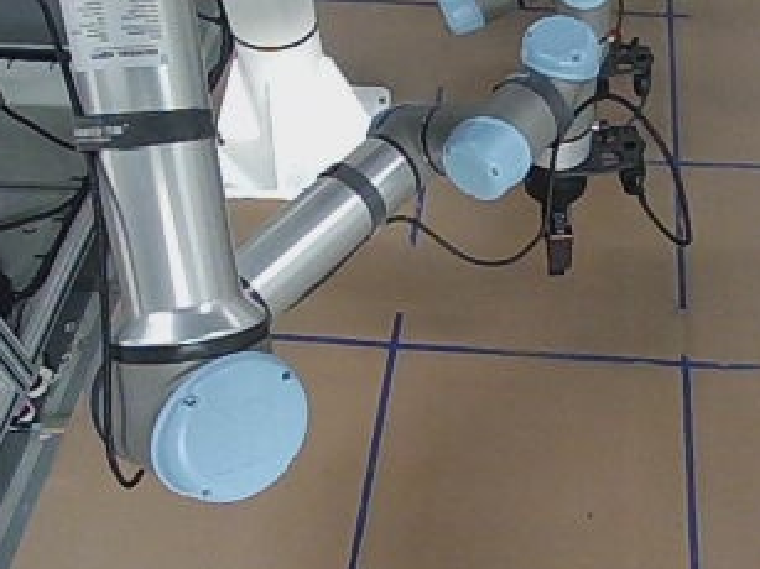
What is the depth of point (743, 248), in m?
1.360
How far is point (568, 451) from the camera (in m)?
1.158
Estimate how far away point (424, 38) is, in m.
1.650
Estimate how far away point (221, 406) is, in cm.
64.9
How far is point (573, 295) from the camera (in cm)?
130.7
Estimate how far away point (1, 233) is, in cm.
233.1
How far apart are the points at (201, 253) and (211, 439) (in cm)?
13.2
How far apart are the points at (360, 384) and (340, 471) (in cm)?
13.2
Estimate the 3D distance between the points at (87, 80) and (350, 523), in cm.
62.7
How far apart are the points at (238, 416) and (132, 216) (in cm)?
15.7
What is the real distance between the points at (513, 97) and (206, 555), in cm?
63.3
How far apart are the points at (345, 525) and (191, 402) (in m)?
0.494
